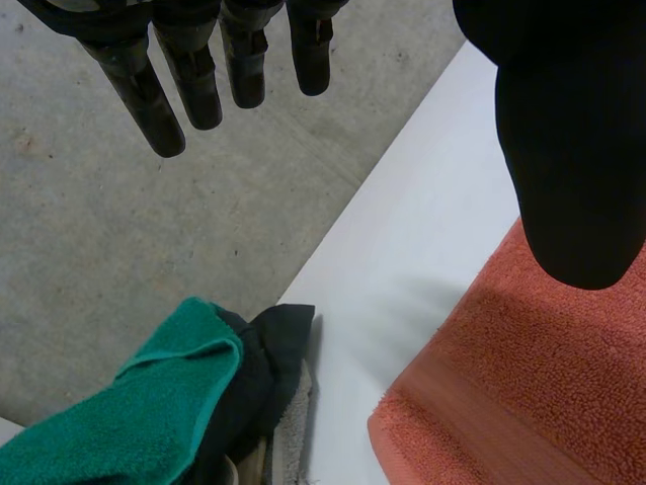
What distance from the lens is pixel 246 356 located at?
0.33 m

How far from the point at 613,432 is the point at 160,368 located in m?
0.28

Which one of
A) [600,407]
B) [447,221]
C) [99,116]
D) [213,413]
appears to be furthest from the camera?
[99,116]

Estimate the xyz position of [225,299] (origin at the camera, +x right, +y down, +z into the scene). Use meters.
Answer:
(-0.151, 0.088, 0.613)

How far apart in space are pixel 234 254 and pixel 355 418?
37.3 centimetres

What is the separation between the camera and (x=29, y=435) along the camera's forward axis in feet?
0.91

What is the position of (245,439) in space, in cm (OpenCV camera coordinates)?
(-6.0, 15.4, 30.8)

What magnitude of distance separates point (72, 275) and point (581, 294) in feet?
1.94

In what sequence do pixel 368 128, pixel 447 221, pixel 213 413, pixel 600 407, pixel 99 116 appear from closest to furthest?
pixel 600 407, pixel 213 413, pixel 447 221, pixel 99 116, pixel 368 128

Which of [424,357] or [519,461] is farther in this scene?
[424,357]

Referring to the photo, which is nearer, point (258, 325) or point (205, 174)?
point (258, 325)

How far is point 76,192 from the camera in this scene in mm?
538

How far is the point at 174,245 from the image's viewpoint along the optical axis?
0.58 metres

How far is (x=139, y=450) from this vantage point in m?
0.25

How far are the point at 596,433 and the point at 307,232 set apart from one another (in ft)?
1.65

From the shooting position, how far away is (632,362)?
174mm

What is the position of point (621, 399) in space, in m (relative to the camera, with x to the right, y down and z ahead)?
(0.128, 0.068, 0.169)

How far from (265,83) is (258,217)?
0.663 feet

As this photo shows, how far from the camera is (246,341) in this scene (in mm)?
349

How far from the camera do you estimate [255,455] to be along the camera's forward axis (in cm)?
30.6

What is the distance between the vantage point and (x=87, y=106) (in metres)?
0.53

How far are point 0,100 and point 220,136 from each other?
27.2 centimetres
